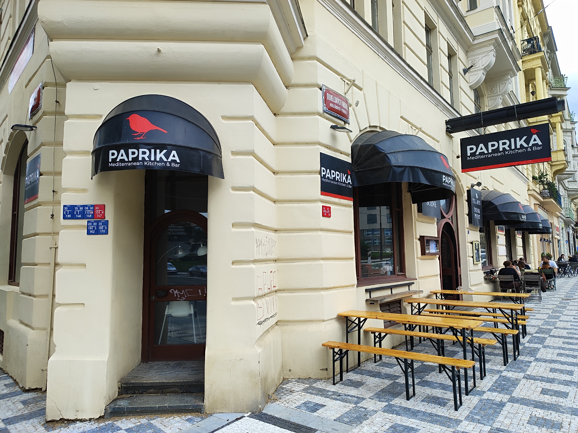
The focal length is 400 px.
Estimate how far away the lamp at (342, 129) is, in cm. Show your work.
Opposite edges: (330, 126), (352, 131)
Physical size ≈ 32.8 cm
Size in the image = √((352 − 330)² + (131 − 126)²) = 23 px
Depth = focal length × physical size ÷ size in the image = 400 × 32.8 ÷ 23 = 570.4 cm
